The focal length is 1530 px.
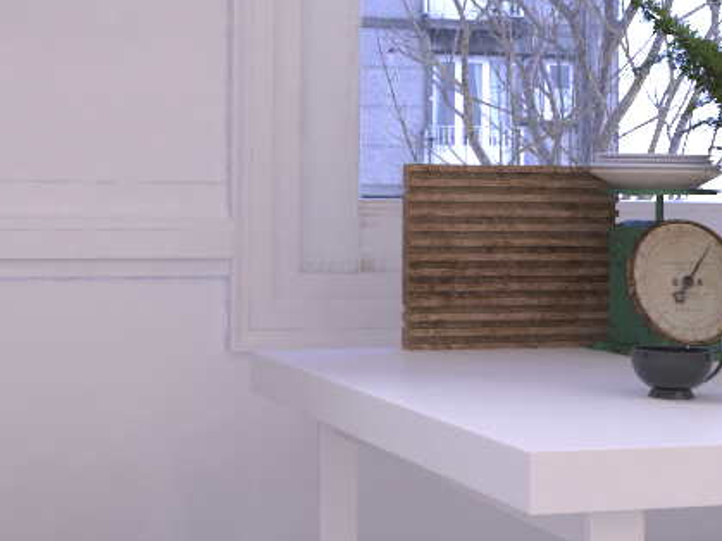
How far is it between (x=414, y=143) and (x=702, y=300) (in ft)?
13.2

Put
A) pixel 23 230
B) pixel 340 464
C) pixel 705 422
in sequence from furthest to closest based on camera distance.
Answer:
1. pixel 23 230
2. pixel 340 464
3. pixel 705 422

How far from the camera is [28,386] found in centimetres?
210

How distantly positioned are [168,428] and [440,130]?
3.90 meters

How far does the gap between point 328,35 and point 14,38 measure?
477 mm

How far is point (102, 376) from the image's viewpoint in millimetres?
2134

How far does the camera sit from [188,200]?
2.16m

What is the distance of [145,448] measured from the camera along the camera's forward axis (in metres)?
2.16

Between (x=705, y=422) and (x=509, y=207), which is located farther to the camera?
(x=509, y=207)

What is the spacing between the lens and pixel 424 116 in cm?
593

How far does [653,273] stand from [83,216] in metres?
0.76

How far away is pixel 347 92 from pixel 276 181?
0.19 meters

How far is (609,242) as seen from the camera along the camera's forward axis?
202 cm

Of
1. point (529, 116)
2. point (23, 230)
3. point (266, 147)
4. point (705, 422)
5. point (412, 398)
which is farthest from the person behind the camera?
point (529, 116)

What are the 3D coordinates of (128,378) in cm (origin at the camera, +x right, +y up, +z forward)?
(-33, -15, 215)

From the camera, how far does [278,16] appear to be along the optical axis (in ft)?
7.21

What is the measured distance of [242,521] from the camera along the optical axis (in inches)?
87.5

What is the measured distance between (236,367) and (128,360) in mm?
160

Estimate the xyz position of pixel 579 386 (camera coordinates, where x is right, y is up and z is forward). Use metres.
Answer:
(0.23, -0.12, 1.64)

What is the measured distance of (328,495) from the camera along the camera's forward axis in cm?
191

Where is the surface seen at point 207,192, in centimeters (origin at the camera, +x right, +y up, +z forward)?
(-22, 11, 217)

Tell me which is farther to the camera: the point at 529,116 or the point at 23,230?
the point at 529,116
